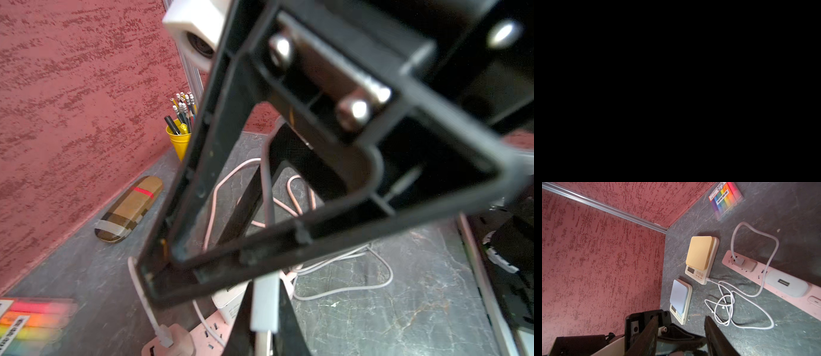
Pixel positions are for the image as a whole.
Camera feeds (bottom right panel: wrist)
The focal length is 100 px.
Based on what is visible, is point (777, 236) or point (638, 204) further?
point (638, 204)

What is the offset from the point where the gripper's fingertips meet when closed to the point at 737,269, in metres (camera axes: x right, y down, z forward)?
(0.161, -0.045, 0.178)

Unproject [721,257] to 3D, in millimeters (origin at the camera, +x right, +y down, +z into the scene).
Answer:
(149, -33, 353)

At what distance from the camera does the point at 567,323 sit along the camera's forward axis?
497 mm

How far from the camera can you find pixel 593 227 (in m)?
0.592

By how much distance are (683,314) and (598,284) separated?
52.4cm

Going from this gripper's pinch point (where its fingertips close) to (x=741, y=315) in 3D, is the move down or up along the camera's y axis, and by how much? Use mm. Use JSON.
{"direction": "down", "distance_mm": 76}

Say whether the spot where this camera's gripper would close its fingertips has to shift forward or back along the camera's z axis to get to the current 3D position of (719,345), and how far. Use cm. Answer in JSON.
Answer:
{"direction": "back", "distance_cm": 3.3}

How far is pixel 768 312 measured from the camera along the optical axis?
0.229 meters

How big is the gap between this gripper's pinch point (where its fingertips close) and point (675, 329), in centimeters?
6.1

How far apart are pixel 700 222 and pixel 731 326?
0.411 meters

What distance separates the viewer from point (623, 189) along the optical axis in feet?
1.669

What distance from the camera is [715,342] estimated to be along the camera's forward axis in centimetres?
6.8

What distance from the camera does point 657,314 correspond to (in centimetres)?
16.7

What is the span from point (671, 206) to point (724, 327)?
0.640 metres

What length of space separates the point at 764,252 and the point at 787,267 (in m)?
0.054

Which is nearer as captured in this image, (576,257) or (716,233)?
(716,233)

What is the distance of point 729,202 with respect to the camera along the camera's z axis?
33.7 cm

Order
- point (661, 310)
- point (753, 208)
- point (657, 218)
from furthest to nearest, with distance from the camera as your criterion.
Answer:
point (657, 218)
point (753, 208)
point (661, 310)

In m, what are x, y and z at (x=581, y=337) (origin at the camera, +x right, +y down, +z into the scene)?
(-0.144, 0.097, 0.144)

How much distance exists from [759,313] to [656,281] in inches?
25.97

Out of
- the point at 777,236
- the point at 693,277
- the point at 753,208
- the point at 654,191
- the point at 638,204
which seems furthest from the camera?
the point at 638,204

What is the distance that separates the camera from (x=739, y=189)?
12.90 inches

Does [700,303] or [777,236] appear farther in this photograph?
[700,303]

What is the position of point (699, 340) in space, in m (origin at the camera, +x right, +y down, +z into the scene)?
(0.020, 0.069, 0.099)

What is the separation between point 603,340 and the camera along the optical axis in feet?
0.514

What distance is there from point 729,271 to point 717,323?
0.557ft
